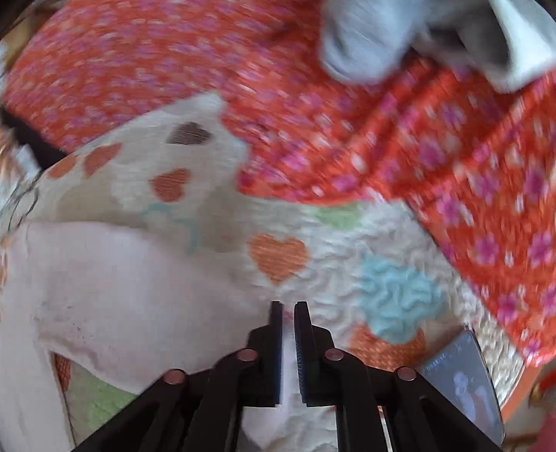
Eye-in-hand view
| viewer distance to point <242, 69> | 359 millimeters |
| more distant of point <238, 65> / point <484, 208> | point <238, 65> |
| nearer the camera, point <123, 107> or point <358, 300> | point <358, 300> |
